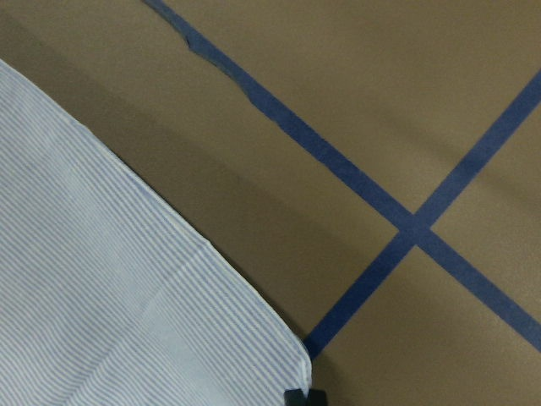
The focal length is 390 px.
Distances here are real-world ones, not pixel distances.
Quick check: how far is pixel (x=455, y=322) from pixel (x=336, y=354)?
5.9 centimetres
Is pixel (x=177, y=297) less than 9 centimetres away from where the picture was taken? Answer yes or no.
no
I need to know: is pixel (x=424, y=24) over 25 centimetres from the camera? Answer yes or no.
no
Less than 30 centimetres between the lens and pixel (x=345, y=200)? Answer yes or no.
yes
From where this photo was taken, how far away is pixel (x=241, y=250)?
19.5 centimetres
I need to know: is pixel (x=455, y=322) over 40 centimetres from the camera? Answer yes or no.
no
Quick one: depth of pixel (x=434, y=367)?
18.9 centimetres
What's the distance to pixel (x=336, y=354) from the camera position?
19.2 centimetres
